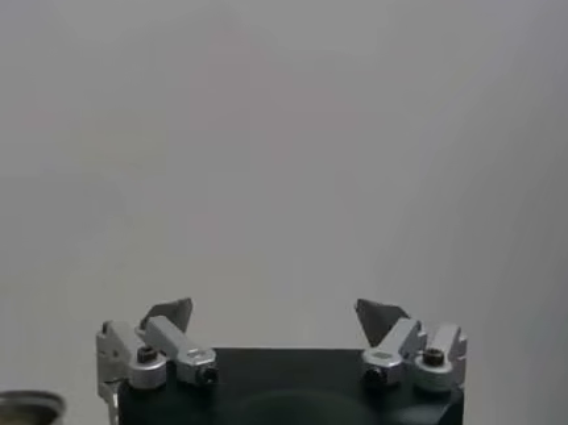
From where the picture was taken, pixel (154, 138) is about sixty-three centimetres away.
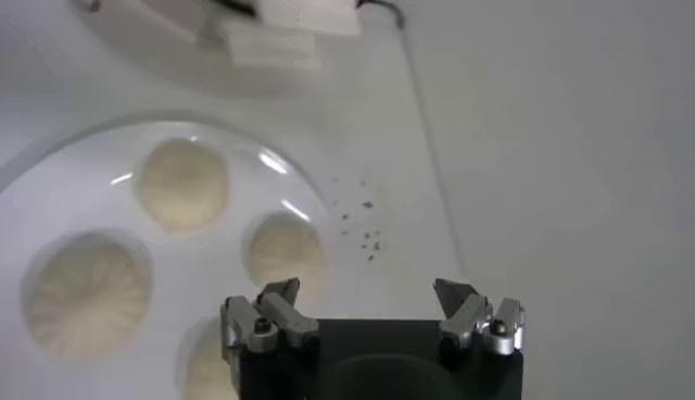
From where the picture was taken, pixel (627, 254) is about thirty-eight centimetres away.
